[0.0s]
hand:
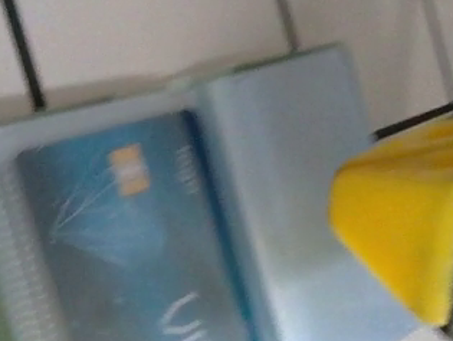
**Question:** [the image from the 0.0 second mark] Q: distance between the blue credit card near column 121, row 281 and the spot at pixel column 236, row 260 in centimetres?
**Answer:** 3.6 cm

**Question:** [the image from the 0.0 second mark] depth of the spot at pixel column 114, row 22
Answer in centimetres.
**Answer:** 15.1 cm

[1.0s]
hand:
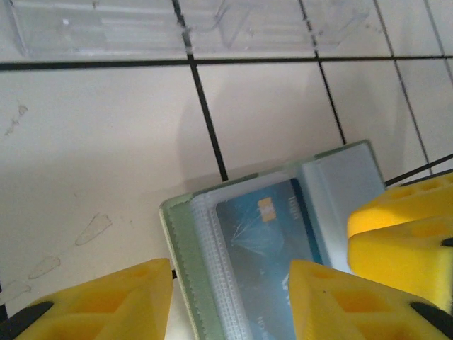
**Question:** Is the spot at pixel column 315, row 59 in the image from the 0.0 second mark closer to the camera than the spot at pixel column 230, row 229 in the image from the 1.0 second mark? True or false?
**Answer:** False

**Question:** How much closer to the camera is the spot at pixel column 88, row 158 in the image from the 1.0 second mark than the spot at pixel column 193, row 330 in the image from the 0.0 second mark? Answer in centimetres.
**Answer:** 2.2 cm

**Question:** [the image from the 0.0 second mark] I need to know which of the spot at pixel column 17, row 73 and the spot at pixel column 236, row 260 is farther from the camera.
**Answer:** The spot at pixel column 236, row 260

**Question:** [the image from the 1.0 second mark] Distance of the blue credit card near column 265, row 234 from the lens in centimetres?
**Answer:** 13.7 cm

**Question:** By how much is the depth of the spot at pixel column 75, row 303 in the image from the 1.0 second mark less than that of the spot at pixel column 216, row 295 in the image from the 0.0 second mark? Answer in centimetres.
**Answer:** 8.1 cm

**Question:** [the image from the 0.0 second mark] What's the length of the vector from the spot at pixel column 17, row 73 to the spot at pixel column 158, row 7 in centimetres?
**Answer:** 5.0 cm

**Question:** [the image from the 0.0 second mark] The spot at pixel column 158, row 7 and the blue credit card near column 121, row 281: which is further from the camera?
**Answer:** The spot at pixel column 158, row 7

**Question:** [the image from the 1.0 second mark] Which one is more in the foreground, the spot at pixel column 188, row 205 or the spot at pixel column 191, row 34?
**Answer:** The spot at pixel column 188, row 205

